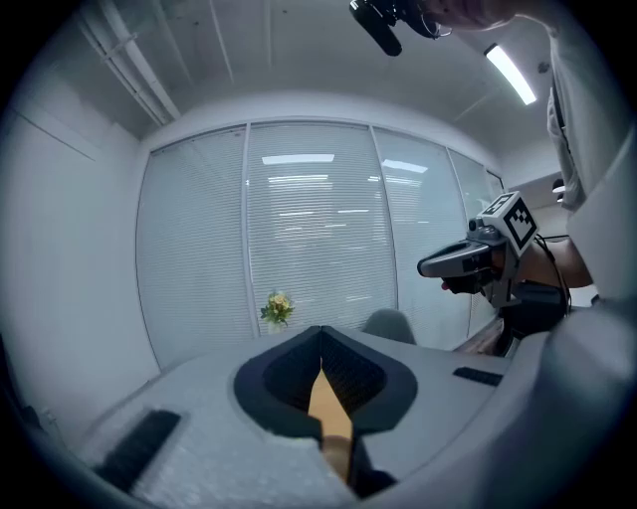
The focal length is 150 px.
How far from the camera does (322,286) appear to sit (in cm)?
101.8

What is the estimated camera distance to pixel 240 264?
948mm

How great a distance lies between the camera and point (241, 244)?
95.4 cm

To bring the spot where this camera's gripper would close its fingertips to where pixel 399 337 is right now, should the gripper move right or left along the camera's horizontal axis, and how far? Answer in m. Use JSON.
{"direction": "right", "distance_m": 0.506}

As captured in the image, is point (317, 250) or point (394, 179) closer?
point (317, 250)

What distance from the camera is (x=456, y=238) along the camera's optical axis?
1.22 metres

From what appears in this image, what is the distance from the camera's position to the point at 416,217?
3.760 ft

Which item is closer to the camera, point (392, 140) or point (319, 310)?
point (319, 310)

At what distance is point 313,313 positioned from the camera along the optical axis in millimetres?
1001

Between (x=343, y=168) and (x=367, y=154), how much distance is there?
0.950 ft

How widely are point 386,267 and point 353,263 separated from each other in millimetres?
274

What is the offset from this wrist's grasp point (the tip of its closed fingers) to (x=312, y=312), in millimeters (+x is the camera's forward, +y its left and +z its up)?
(891, 49, -361)

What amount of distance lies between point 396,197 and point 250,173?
1176mm

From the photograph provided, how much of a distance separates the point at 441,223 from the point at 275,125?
69.09 inches

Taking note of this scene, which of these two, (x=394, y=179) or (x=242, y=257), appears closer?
(x=242, y=257)

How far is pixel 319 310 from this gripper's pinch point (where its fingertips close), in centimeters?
96.4

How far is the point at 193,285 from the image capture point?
886 mm

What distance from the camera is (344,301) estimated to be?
40.63 inches

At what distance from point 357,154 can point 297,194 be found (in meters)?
0.64

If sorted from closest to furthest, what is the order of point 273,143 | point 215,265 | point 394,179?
point 215,265 < point 273,143 < point 394,179

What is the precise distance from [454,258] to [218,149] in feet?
5.03

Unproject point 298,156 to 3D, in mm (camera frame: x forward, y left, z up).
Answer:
(1040, 154, 751)

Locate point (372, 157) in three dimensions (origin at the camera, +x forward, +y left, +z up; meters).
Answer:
(1.123, -0.472, 0.827)

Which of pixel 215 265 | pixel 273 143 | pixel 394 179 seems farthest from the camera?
pixel 394 179

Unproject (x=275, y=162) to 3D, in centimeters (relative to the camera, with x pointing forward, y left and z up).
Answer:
(101.5, 32.4, 69.0)

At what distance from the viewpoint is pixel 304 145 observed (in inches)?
41.36

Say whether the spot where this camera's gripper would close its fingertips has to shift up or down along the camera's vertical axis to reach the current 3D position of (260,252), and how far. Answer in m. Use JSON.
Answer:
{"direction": "up", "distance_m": 0.062}
